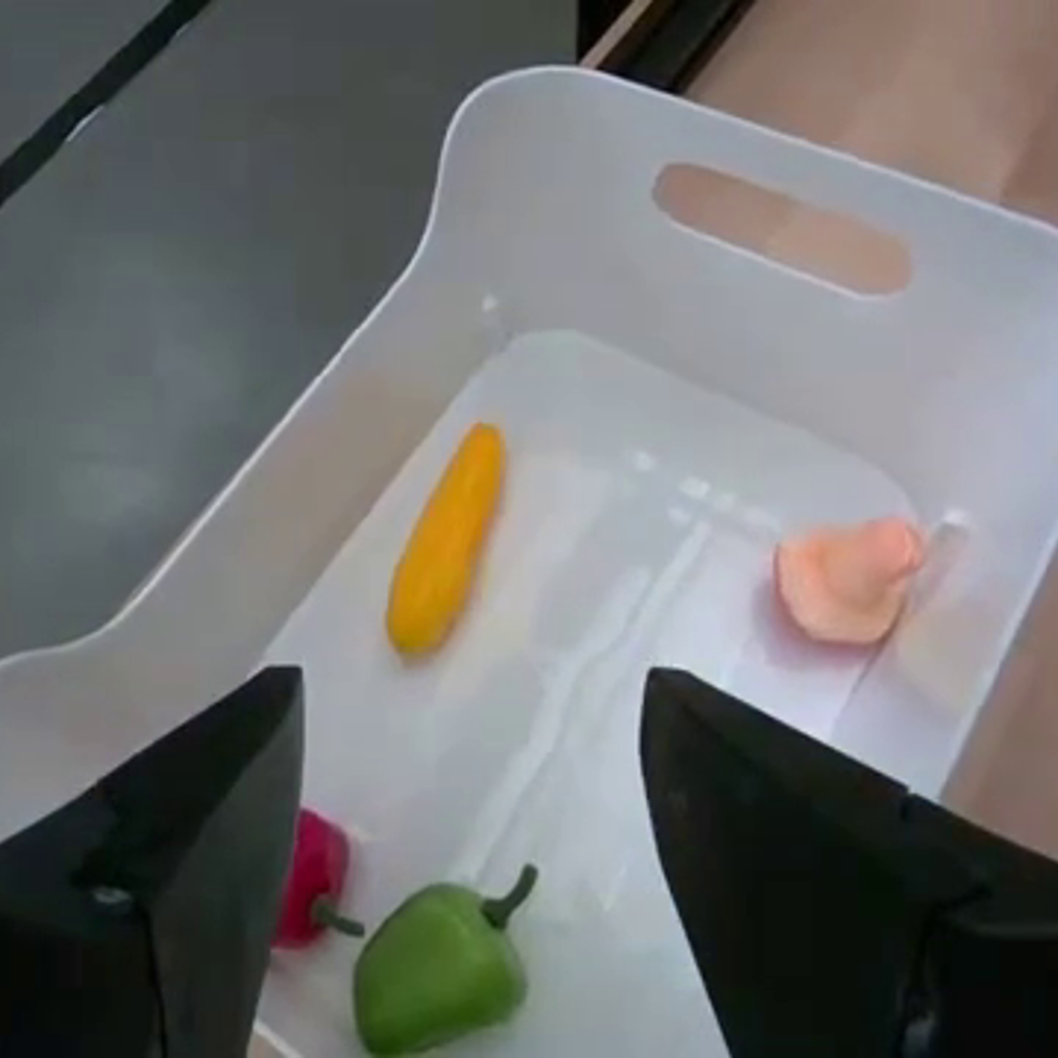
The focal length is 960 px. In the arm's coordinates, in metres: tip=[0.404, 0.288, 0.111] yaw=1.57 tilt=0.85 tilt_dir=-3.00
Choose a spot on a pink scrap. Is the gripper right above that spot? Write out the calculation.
Pink scrap: pixel (847, 577)
Going straight down, the gripper lands at: (531, 867)
Gap right in the image: about 0.073 m
Gap up in the image: about 0.054 m
Image right, in the arm's axes = (cos(yaw), sin(yaw)) = (cos(1.57), sin(1.57)) = (0.001, 1.000)
Image up, in the arm's axes = (-sin(yaw), cos(yaw)) = (-1.000, 0.001)
Move = gap right * image right + gap up * image up = 0.073 * (0.001, 1.000) + 0.054 * (-1.000, 0.001) = (-0.054, 0.073) m
Target = tip + move = (0.404, 0.288) + (-0.054, 0.073) = (0.350, 0.361) m
Distance to move = sqrt((-0.054)^2 + 0.073^2) = 0.091 m
Lined up (within 0.02 m)? 0.091 >= 0.02, so no
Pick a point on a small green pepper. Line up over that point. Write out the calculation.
Small green pepper: pixel (436, 962)
Going straight down, the gripper lands at: (531, 867)
Gap right in the image: about -0.019 m
Gap up in the image: about -0.021 m
Image right, in the arm's axes = (cos(yaw), sin(yaw)) = (cos(1.57), sin(1.57)) = (0.001, 1.000)
Image up, in the arm's axes = (-sin(yaw), cos(yaw)) = (-1.000, 0.001)
Move = gap right * image right + gap up * image up = -0.019 * (0.001, 1.000) + (-0.021) * (-1.000, 0.001) = (0.021, -0.019) m
Target = tip + move = (0.404, 0.288) + (0.021, -0.019) = (0.425, 0.269) m
Distance to move = sqrt(0.021^2 + (-0.019)^2) = 0.028 m
Lined up to begin with (within 0.02 m)? 0.028 >= 0.02, so no
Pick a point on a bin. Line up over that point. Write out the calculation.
Bin: pixel (977, 351)
Going straight down, the gripper lands at: (531, 867)
Gap right in the image: about 0.100 m
Gap up in the image: about 0.089 m
Image right, in the arm's axes = (cos(yaw), sin(yaw)) = (cos(1.57), sin(1.57)) = (0.001, 1.000)
Image up, in the arm's axes = (-sin(yaw), cos(yaw)) = (-1.000, 0.001)
Move = gap right * image right + gap up * image up = 0.100 * (0.001, 1.000) + 0.089 * (-1.000, 0.001) = (-0.089, 0.100) m
Target = tip + move = (0.404, 0.288) + (-0.089, 0.100) = (0.315, 0.388) m
Distance to move = sqrt((-0.089)^2 + 0.100^2) = 0.134 m
Lined up to begin with (within 0.02 m)? 0.134 >= 0.02, so no
